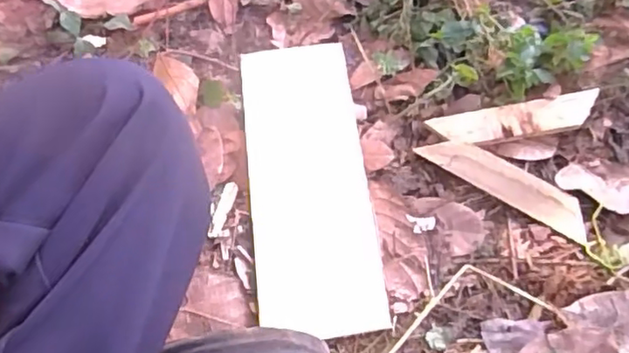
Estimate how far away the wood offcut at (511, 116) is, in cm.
58.4
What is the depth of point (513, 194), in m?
0.543
